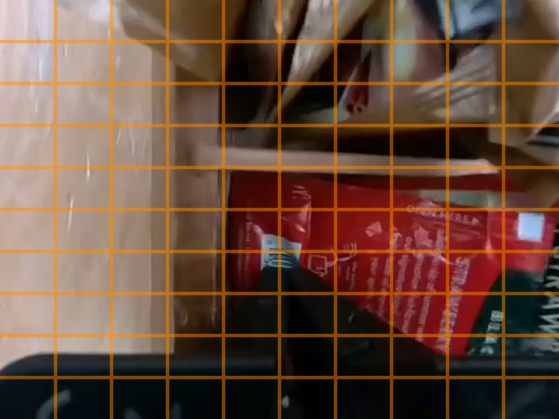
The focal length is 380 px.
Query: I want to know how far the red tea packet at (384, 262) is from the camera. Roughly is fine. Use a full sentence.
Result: From the look of it, the red tea packet at (384, 262) is 4 inches from the camera.
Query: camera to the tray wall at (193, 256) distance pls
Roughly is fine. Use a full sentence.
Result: The camera is separated from the tray wall at (193, 256) by 4 inches.
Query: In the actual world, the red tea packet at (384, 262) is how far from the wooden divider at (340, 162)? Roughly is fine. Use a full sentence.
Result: The distance of the red tea packet at (384, 262) from the wooden divider at (340, 162) is about 1 inch.
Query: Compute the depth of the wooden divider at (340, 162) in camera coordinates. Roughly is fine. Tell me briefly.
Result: The depth of the wooden divider at (340, 162) is 4 inches.
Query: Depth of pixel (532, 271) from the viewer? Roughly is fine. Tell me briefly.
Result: Looking through the camera, pixel (532, 271) is about 4 inches away.
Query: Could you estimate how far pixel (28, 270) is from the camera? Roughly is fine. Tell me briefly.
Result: In camera coordinates, pixel (28, 270) has a depth of 4 inches.
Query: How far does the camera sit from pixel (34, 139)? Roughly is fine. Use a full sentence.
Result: Seen from the camera, pixel (34, 139) lies at a depth of 4 inches.
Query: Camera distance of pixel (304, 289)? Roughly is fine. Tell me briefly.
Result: From the lens, pixel (304, 289) is about 3 inches away.
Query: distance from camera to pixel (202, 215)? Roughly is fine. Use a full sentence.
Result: From the viewpoint of this photo, pixel (202, 215) is 4 inches away.
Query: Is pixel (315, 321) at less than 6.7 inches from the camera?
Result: Yep
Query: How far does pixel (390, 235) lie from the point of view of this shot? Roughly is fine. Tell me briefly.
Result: The distance between the lens and pixel (390, 235) is 4 inches.
